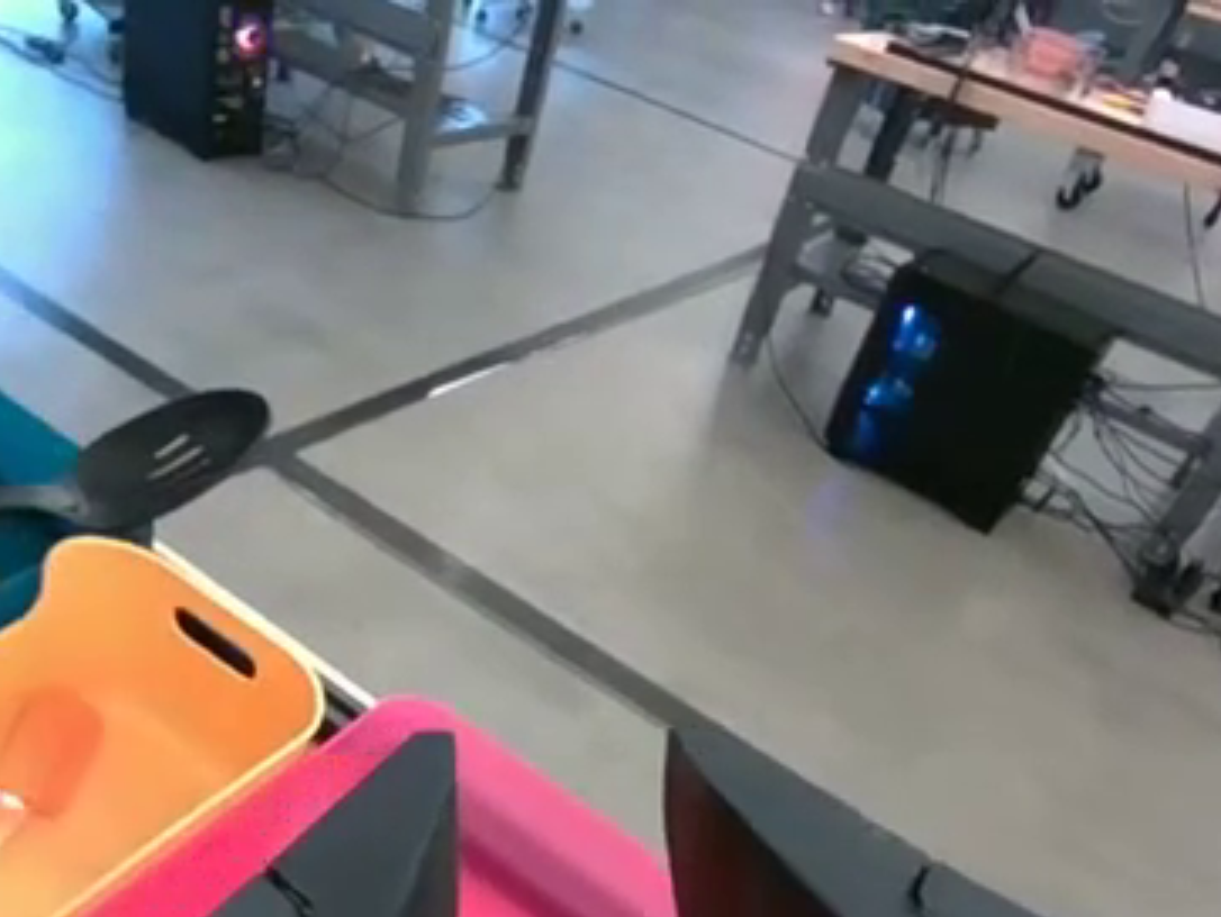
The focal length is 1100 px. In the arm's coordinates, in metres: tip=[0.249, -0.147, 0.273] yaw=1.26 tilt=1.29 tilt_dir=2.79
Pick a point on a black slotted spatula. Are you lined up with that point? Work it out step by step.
Black slotted spatula: pixel (177, 439)
Where the gripper would land if it went straight down: below the image
Offset right in the image ~ -0.123 m
Offset up in the image ~ 0.371 m
Image right, in the arm's axes = (cos(yaw), sin(yaw)) = (cos(1.26), sin(1.26)) = (0.306, 0.952)
Image up, in the arm's axes = (-sin(yaw), cos(yaw)) = (-0.952, 0.306)
Move = offset right * image right + offset up * image up = -0.123 * (0.306, 0.952) + 0.371 * (-0.952, 0.306) = (-0.391, -0.004) m
Target = tip + move = (0.249, -0.147) + (-0.391, -0.004) = (-0.142, -0.151) m
Distance to move = sqrt((-0.391)**2 + (-0.004)**2) = 0.391 m
Lined up (within 0.02 m)? 0.391 >= 0.02, so no
